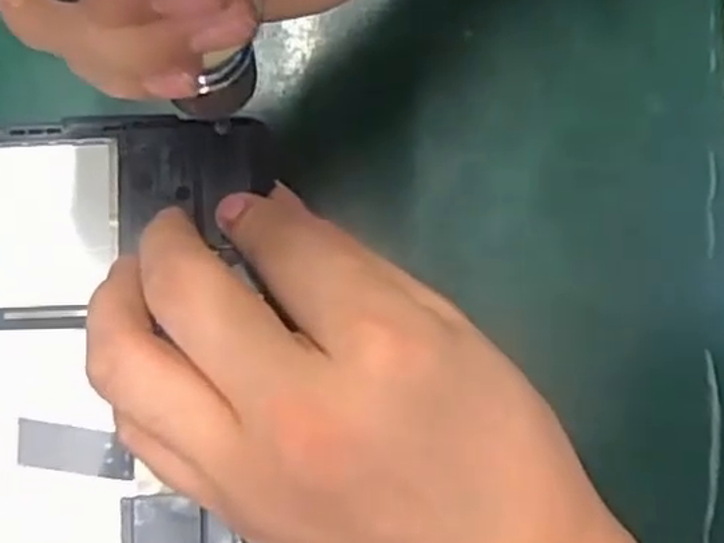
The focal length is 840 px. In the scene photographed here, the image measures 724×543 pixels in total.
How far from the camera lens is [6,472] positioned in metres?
0.233

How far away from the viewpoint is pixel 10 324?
24.4cm

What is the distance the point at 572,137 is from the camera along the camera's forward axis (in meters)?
0.297

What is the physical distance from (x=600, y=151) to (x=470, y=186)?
0.045m

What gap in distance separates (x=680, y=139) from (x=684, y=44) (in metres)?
0.036

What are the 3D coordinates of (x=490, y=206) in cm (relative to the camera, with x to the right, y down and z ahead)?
(4.3, -2.2, 29.5)

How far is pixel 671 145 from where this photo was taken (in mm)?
297

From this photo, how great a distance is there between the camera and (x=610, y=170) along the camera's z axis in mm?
294

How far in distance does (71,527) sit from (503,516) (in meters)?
0.121

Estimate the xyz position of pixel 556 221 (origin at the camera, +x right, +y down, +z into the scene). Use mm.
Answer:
(65, -17, 293)

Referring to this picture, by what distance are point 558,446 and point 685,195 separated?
11.4 centimetres

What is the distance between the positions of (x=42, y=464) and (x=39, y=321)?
0.042 m

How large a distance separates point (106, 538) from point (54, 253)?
86 millimetres

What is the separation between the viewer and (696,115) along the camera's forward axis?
302 mm

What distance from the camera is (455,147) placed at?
29.8 cm

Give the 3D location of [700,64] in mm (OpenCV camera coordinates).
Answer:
(117, -72, 308)

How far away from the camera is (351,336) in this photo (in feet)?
0.619

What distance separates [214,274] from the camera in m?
0.201
